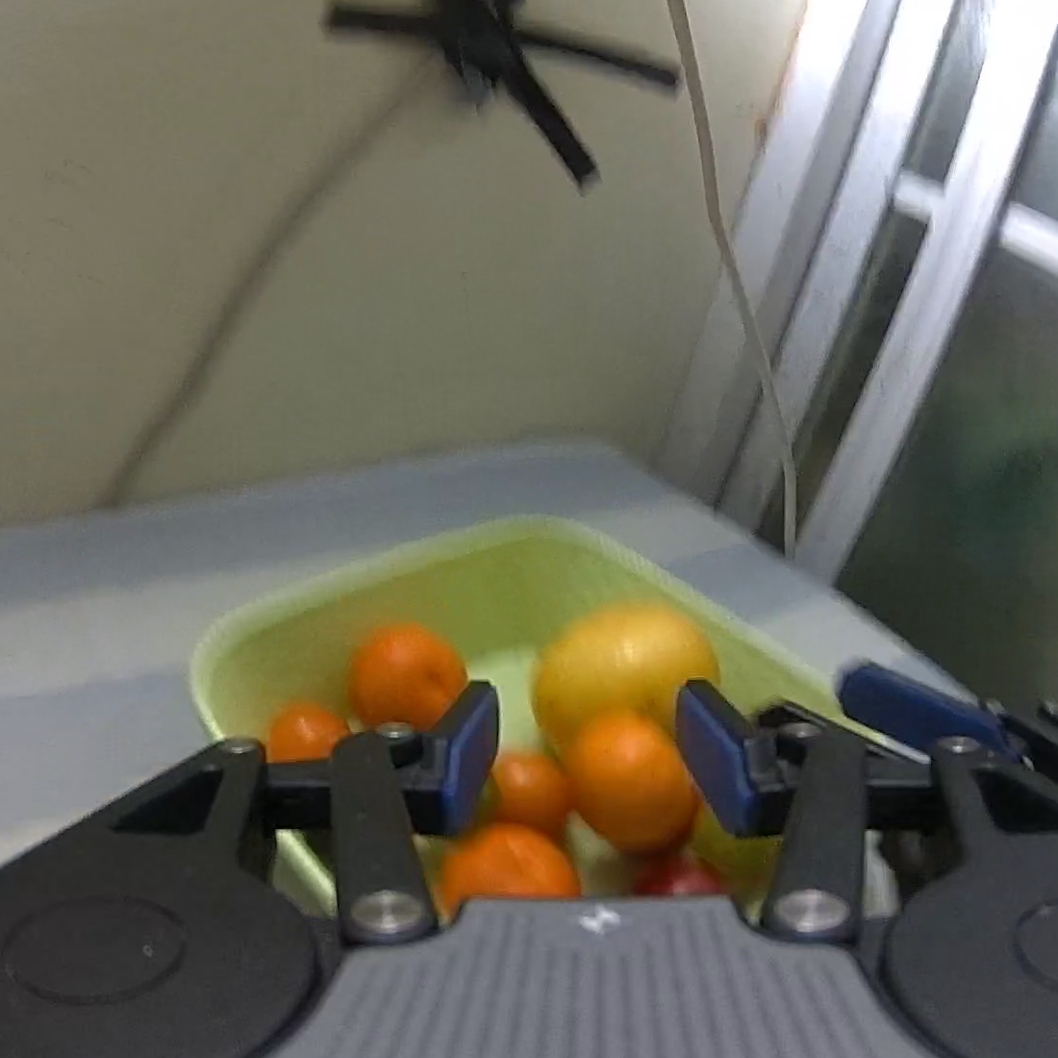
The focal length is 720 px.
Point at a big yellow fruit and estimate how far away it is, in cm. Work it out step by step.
Location: (631, 658)
Endpoints: (532, 688), (716, 657)
Apparent span = √((716 − 532)² + (688 − 657)²) = 187 px
True span ≈ 6.1 cm
Distance = focal length × true span / apparent span = 720 × 6.1 / 187 = 23.5 cm
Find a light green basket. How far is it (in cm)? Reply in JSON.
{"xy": [497, 589], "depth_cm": 28.5}
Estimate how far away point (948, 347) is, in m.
0.423
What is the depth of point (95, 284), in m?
0.267
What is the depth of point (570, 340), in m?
0.485
